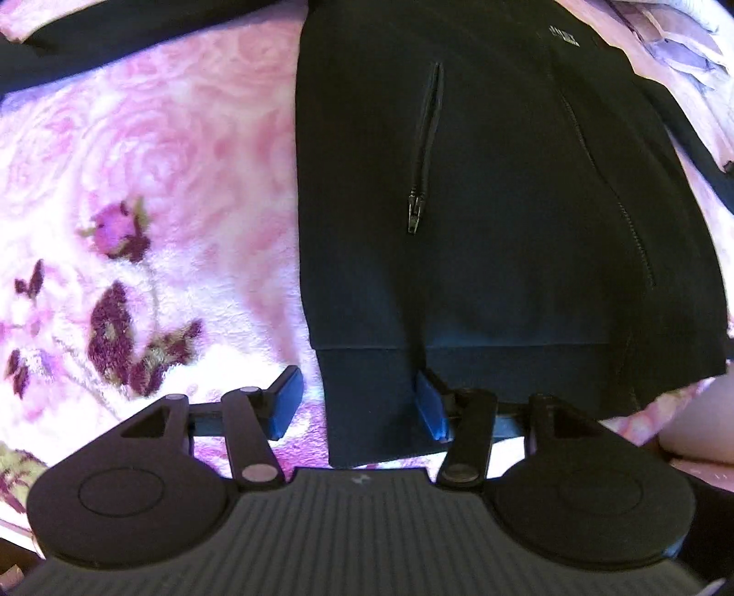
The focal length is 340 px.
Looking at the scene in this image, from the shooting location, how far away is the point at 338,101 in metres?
0.171

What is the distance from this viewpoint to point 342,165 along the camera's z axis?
0.529ft

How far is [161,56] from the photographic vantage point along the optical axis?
16.8cm

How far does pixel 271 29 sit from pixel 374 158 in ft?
0.490

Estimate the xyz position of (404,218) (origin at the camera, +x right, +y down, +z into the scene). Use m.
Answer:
(0.022, -0.034, 0.161)

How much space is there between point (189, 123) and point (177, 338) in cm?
12.2

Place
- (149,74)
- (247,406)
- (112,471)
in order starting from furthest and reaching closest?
(149,74) → (247,406) → (112,471)

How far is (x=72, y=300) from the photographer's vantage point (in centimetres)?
12.1

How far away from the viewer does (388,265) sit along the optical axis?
0.152 metres

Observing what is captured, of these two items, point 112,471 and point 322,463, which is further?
point 322,463

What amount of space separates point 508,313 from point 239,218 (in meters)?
0.144

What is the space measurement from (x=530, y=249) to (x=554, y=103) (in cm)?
15.6

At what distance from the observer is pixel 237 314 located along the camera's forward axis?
0.464 feet

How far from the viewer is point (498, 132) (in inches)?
7.55

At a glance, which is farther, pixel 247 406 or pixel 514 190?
pixel 514 190

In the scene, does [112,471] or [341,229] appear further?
[341,229]

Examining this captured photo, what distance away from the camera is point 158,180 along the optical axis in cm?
14.8

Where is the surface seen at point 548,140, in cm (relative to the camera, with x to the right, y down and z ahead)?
(14.1, -11.0, 20.4)

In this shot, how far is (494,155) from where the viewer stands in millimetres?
186

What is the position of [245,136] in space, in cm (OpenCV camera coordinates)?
(-6.2, -8.4, 16.5)

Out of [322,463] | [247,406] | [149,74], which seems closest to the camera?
[247,406]

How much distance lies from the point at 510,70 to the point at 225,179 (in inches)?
9.25

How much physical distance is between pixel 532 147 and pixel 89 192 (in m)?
0.280
